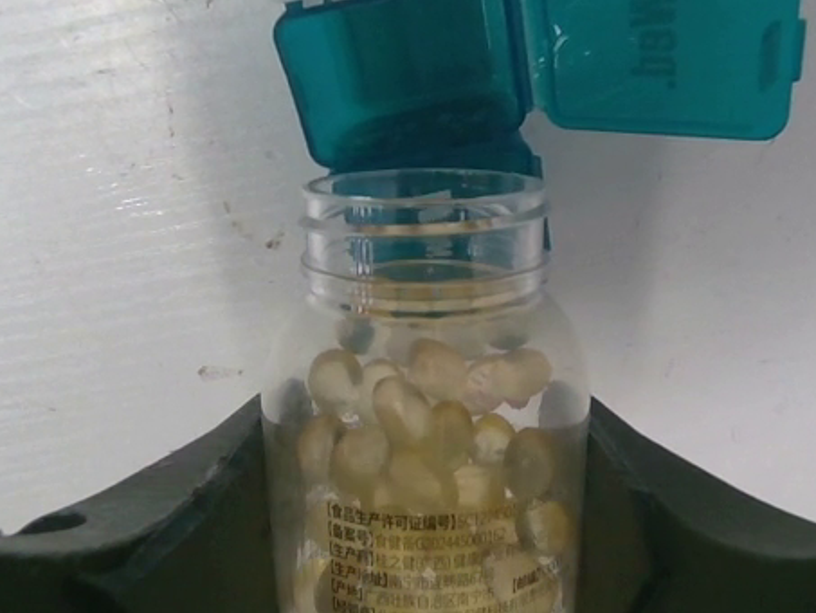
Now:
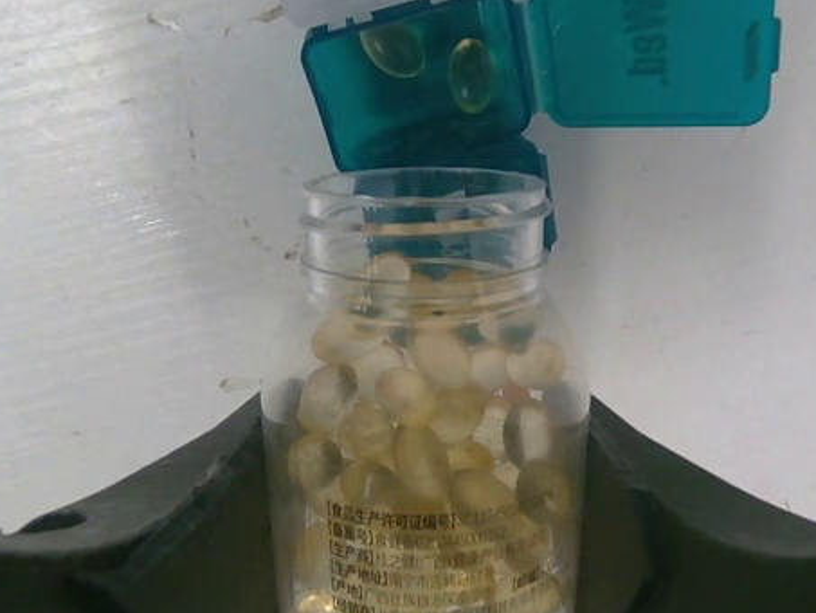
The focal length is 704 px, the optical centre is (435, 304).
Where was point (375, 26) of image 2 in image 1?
[355, 4]
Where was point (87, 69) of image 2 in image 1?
[61, 35]
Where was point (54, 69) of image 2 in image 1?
[28, 33]
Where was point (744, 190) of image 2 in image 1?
[769, 208]
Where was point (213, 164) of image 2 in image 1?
[193, 144]
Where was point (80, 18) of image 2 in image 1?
out of view
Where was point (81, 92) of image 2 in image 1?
[56, 60]
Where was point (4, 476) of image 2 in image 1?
out of view
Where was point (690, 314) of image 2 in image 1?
[702, 337]
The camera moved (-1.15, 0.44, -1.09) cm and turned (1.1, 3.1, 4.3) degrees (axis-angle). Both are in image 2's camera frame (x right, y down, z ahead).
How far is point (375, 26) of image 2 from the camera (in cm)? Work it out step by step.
Same point in image 1: (355, 4)
Lens distortion: small
Without the rotation = (355, 4) rotated by (-1.1, -3.1, -4.3) degrees = (295, 26)
Parallax in x = 295 - 375 = -80 px
Pixels from centre = 295 - 435 = -140 px
Depth = (focal length × move right - pixels from centre × move ahead) / parallax = (704 × (-1.15) - (-140) × (-1.09)) / (-80) = (-809.6 - 152.6) / (-80) = -962.2 / (-80) = 12.0 cm
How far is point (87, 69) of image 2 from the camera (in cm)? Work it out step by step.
Same point in image 1: (61, 35)
Lens distortion: small
Without the rotation = (61, 35) rotated by (-1.1, -3.1, -4.3) degrees = (-6, 73)
Parallax in x = -6 - 87 = -93 px
Pixels from centre = -6 - 435 = -441 px
Depth = (focal length × move right - pixels from centre × move ahead) / parallax = (704 × (-1.15) - (-441) × (-1.09)) / (-93) = (-809.6 - 480.69) / (-93) = -1290.29 / (-93) = 13.9 cm
